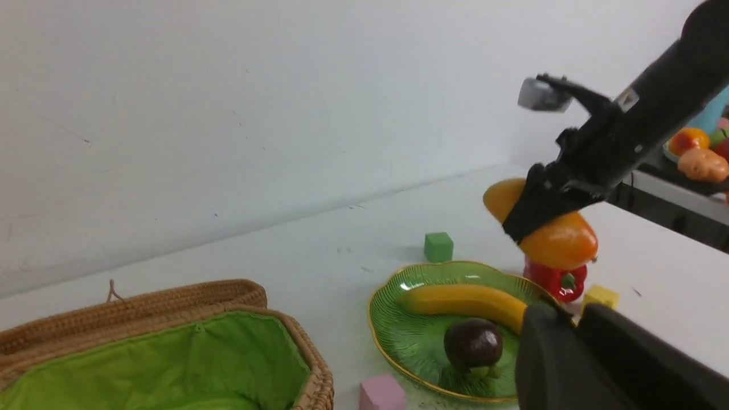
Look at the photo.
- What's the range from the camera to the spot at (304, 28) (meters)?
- Around 0.75 m.
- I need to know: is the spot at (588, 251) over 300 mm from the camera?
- yes
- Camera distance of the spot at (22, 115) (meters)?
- It's roughly 0.62 m from the lens.
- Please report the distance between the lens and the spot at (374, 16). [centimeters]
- It's 80 cm away.
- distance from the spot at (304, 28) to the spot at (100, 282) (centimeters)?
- Around 46 cm, point to point.
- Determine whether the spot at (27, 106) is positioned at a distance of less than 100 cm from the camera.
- yes
